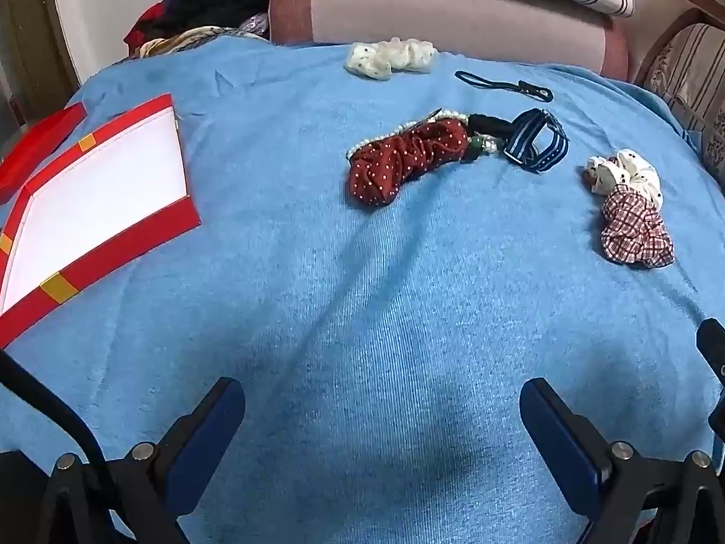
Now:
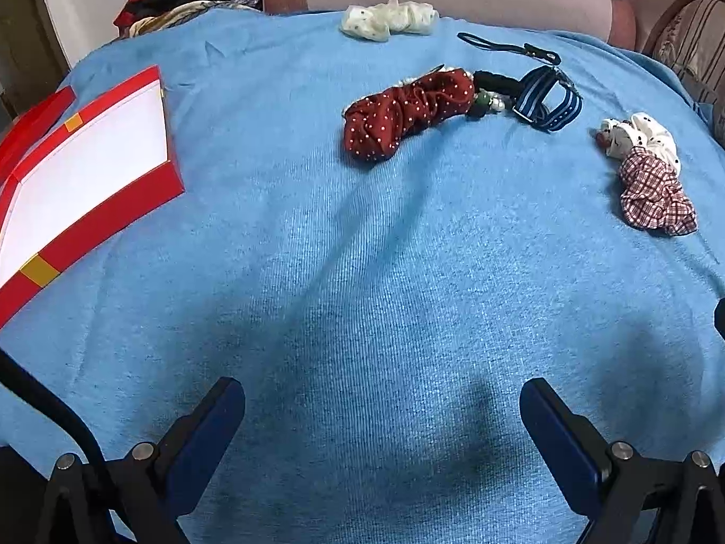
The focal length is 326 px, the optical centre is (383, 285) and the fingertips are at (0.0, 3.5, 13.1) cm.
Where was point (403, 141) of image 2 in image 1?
[402, 187]
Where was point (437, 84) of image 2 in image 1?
[434, 133]
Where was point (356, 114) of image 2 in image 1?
[360, 160]
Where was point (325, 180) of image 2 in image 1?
[331, 222]
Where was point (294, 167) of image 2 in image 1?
[303, 207]
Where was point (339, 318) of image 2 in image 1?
[345, 347]
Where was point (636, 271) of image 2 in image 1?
[613, 303]
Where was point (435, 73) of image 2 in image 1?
[432, 121]
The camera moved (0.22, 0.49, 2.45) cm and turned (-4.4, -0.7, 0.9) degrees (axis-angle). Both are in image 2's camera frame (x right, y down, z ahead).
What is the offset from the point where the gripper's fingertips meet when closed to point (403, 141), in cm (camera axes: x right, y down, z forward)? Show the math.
In image 1: (402, 187)
Lens distortion: too large to triangulate
Depth ≈ 19.8 cm
Right of the camera ≈ 1.3 cm
Down from the camera ≈ -9.4 cm
From the fingertips = (right, down, depth) - fingertips = (1.3, -9.4, 19.8) - (0.0, 3.5, 13.1) = (1.3, -12.9, 6.7) cm
Is that point where the fingertips would close? no
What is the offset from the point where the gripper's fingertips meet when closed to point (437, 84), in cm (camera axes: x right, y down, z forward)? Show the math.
In image 1: (434, 133)
Lens distortion: too large to triangulate
Depth ≈ 18.3 cm
Right of the camera ≈ 3.6 cm
Down from the camera ≈ -13.3 cm
From the fingertips = (right, down, depth) - fingertips = (3.6, -13.3, 18.3) - (0.0, 3.5, 13.1) = (3.6, -16.8, 5.2) cm
Is that point where the fingertips would close? no
